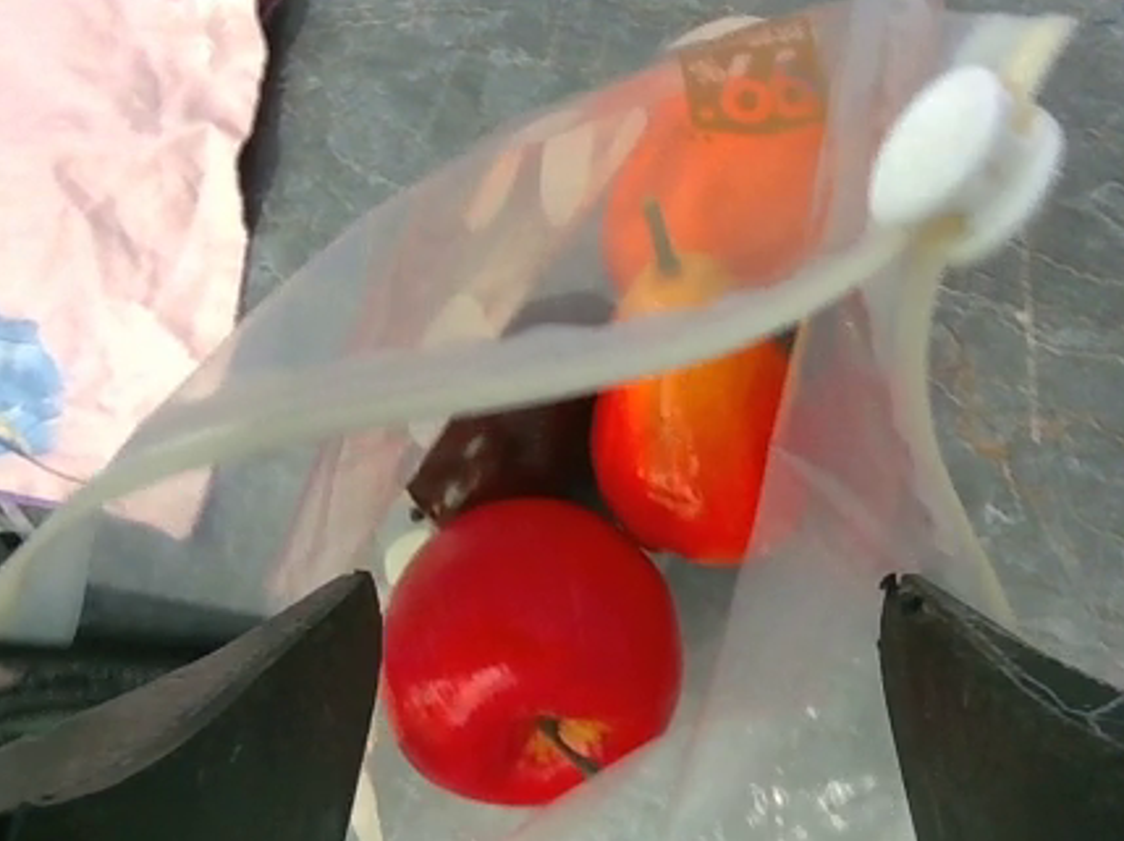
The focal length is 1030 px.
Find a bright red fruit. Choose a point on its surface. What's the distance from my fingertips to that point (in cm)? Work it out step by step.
Where the fingertips would meet: at (626, 588), depth ≈ 14.9 cm
Bright red fruit: at (530, 627), depth ≈ 23.0 cm
Ahead = object depth - fingertip depth = 23.0 - 14.9 = 8.1 cm
Right of the fingertips ≈ -2.3 cm
Down from the fingertips ≈ 1.8 cm
Straight-line distance = √(ahead² + right² + down²) = √(8.1² + (-2.3)² + 1.8²) = 8.6 cm
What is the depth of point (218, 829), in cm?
9.2
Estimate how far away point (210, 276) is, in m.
0.43
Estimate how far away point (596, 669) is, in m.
0.23
